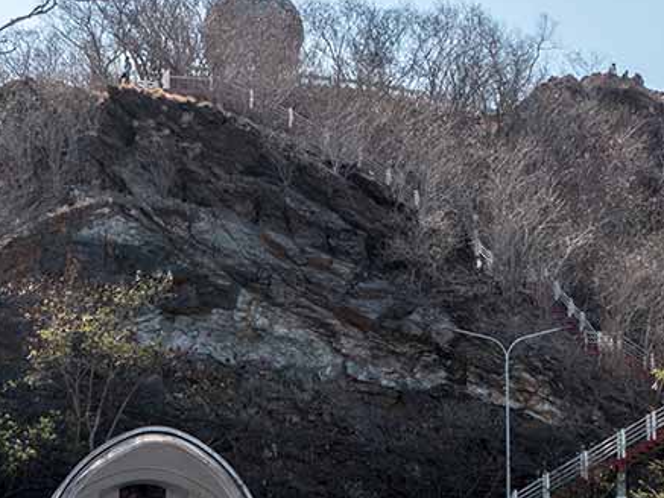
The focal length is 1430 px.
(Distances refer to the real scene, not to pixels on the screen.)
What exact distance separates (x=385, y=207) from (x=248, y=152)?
5.17 meters

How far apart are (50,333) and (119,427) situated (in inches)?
188

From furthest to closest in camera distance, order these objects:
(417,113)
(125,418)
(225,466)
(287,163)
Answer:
(417,113) > (287,163) > (125,418) > (225,466)

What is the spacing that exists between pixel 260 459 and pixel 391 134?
748 inches

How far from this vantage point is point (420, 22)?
66926mm

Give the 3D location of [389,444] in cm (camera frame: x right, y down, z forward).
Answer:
(173, 588, 4311)

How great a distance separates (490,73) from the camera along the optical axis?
66768 millimetres

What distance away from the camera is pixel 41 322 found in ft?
131

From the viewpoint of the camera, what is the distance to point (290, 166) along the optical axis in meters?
48.7

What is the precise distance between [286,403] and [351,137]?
14.4m

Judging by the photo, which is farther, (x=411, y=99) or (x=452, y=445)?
(x=411, y=99)

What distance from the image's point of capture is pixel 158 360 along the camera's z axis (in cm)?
4050

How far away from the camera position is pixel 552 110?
64653 millimetres

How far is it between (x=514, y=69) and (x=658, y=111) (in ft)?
24.1

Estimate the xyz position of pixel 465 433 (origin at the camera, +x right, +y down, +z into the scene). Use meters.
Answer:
(4.05, 5.61, 43.62)

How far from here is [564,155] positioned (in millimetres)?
63000

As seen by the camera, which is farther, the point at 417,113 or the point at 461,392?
the point at 417,113

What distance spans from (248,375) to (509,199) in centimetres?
1622

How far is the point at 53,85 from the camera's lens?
49.0 metres

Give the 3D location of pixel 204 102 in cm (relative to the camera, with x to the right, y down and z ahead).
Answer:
(-442, -507, 4945)

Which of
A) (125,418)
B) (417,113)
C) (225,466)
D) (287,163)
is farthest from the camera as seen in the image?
(417,113)

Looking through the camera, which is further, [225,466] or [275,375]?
[275,375]

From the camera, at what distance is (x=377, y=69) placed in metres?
64.0
